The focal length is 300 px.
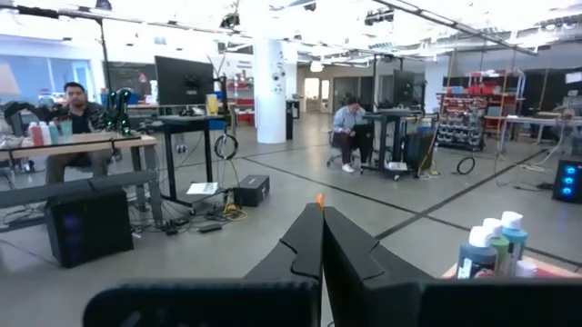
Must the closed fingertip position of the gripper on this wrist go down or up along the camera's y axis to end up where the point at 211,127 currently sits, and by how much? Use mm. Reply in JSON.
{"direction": "up", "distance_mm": 433}

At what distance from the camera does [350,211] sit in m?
3.033

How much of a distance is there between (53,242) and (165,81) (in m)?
1.498

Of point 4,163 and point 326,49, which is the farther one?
point 326,49

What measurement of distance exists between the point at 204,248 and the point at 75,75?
157.24 inches

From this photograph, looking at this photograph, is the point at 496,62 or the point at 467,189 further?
the point at 496,62

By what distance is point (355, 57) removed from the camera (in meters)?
5.652

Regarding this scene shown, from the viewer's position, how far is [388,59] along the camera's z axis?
18.167ft

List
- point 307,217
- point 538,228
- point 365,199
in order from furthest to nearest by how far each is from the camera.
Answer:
point 365,199 > point 538,228 > point 307,217

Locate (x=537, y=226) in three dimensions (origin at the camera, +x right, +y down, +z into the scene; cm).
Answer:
(221.2, 54.8, 263.8)

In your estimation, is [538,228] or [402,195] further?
[402,195]

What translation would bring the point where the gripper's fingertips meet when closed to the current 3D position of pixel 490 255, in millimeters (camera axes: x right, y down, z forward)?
(287, 116, 331)

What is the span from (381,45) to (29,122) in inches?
209.83

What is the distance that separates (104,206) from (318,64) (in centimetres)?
465.0

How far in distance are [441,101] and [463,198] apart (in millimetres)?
2922

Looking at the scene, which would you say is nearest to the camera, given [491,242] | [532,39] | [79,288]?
[491,242]

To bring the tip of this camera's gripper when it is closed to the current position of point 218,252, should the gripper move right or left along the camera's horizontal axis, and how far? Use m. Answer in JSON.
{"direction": "left", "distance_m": 0.590}

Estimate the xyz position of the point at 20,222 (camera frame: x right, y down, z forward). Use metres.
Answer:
(-1.968, 0.410, 2.102)

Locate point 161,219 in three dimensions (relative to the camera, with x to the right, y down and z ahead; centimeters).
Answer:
(-119.3, 48.0, 264.9)

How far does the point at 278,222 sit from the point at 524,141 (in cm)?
600.6

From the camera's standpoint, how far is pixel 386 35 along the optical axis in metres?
5.491

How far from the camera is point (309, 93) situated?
19.797 ft

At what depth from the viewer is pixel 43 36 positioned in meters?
4.182

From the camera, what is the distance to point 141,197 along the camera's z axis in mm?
2632

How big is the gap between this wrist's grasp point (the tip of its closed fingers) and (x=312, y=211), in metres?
0.011

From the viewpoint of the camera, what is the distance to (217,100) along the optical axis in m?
2.973

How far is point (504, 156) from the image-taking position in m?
5.106
